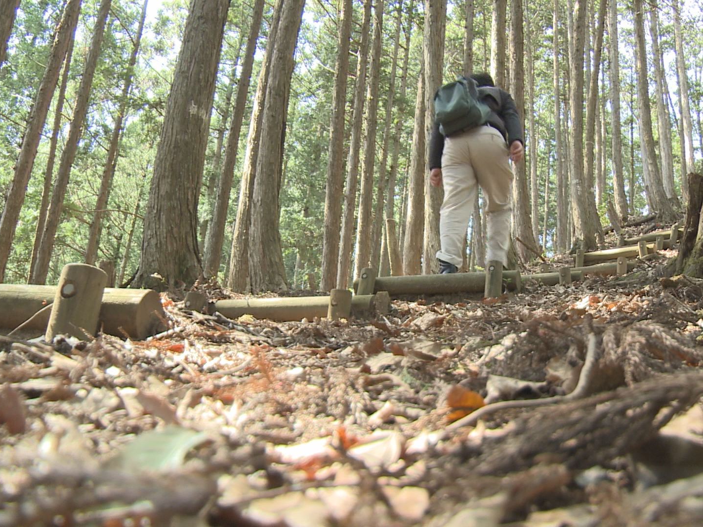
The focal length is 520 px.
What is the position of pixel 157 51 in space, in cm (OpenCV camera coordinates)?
(-934, -1026, 2606)

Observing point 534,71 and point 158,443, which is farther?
point 534,71

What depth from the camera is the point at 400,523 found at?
765 mm

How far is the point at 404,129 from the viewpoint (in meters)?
28.6

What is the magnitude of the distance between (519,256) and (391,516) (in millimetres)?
9715

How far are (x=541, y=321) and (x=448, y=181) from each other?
316cm

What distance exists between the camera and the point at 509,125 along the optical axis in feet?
16.0

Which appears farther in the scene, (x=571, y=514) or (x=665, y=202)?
(x=665, y=202)

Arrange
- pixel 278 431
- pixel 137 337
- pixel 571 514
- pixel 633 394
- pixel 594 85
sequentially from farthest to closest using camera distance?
pixel 594 85 → pixel 137 337 → pixel 278 431 → pixel 633 394 → pixel 571 514

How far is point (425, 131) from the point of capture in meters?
11.4

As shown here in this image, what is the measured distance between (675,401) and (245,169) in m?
7.76

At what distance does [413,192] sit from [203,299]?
25.2 ft

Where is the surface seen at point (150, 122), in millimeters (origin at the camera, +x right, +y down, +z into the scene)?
(-5176, -3646, 13933)

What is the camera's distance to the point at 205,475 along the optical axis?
2.73ft

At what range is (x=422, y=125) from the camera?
40.5 ft

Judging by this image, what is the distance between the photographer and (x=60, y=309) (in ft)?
8.52

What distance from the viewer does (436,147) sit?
5.03 m

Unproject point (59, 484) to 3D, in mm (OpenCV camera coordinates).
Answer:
(-408, 310, 765)

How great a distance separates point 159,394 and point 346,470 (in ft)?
2.86

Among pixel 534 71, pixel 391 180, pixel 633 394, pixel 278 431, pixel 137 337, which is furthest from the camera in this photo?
pixel 534 71

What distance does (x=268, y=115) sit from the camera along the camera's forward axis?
7.36 meters

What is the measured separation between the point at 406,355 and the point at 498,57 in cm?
953

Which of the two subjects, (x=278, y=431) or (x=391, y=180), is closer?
(x=278, y=431)
